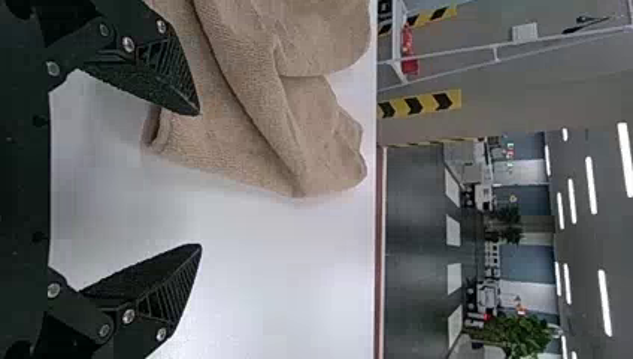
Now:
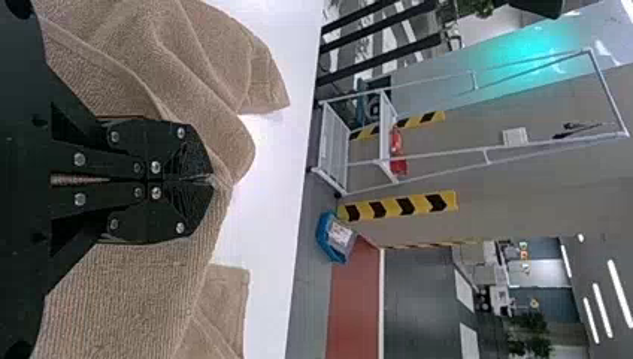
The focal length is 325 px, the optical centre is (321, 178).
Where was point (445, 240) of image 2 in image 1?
[445, 137]
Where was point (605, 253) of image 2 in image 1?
[584, 151]
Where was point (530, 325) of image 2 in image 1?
[507, 218]
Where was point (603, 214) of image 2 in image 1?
[594, 108]
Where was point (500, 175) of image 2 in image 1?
[506, 73]
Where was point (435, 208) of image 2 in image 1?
[441, 107]
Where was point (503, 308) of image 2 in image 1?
[485, 204]
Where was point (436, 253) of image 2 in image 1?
[430, 152]
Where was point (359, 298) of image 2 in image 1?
hidden
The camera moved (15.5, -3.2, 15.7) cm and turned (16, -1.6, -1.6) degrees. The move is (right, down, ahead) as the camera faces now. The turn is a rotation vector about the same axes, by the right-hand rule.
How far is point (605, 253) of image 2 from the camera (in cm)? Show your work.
Same point in image 1: (584, 151)
Lens distortion: small
Without the rotation = (584, 151) rotated by (-16, 1.6, 1.6) degrees = (604, 251)
Parallax in y = 251 - 253 = -2 px, too small to triangulate
Depth by eye ≈ 684.9 cm
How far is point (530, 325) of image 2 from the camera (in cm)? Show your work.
Same point in image 1: (507, 218)
Lens distortion: small
Without the rotation = (507, 218) rotated by (-16, 1.6, 1.6) degrees = (533, 324)
Parallax in x = 533 - 530 = 3 px, too small to triangulate
Depth by eye ≈ 1098.8 cm
